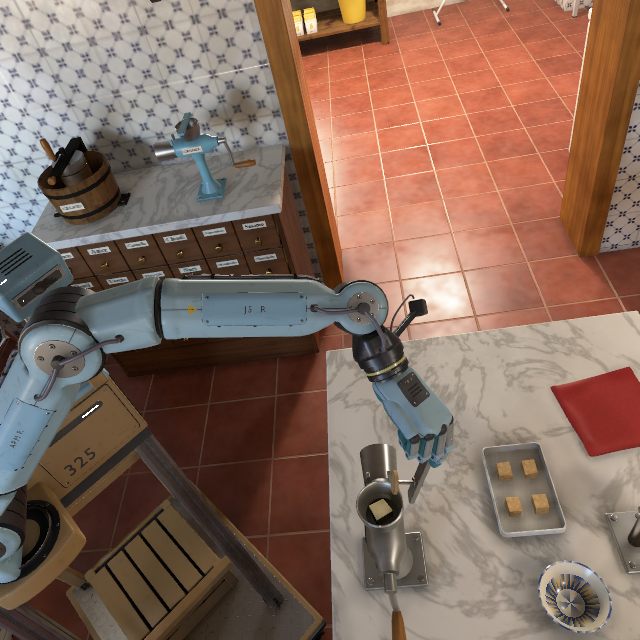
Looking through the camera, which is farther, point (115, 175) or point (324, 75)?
point (324, 75)

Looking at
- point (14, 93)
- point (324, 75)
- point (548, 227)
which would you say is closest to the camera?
point (14, 93)

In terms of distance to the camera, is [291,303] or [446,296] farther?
[446,296]

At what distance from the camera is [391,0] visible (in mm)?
5427

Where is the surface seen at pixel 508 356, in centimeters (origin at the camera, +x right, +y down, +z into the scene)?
(49.6, 9.6, 144.3)

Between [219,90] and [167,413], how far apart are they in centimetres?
145.9

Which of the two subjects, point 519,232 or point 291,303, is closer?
point 291,303

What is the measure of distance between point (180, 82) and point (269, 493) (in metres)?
1.669

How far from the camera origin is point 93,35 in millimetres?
2011

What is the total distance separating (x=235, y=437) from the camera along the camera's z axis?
8.012ft

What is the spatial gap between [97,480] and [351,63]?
4.686 metres

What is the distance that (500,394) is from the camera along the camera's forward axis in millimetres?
1370

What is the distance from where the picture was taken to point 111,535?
2232 millimetres

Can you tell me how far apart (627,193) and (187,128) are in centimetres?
198.1

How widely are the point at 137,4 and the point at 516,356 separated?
1751 millimetres

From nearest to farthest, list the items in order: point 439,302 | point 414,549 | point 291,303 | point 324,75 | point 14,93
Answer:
1. point 291,303
2. point 414,549
3. point 14,93
4. point 439,302
5. point 324,75

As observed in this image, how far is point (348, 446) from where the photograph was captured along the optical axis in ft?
4.432

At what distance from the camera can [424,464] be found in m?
0.833

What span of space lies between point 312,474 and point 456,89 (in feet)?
10.882

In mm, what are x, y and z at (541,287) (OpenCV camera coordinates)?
(1093, -160, 2704)

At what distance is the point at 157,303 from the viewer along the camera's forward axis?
67.4cm

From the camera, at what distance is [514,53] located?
447.1cm

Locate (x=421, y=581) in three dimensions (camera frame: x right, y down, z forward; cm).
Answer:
(20.4, 52.4, 109.9)
